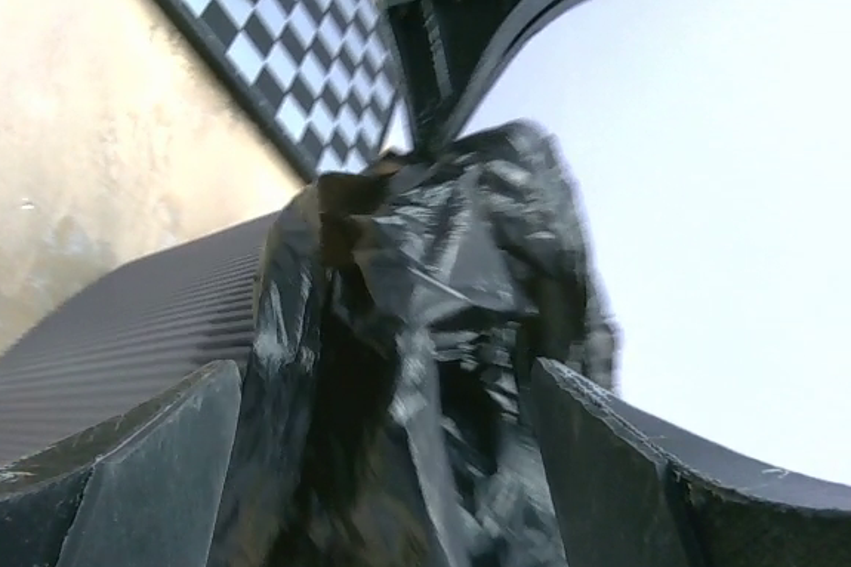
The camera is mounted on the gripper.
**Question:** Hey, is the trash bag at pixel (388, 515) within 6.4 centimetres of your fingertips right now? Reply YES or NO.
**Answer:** YES

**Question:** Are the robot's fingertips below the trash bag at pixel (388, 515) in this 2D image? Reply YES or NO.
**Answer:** NO

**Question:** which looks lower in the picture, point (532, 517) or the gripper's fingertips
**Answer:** point (532, 517)

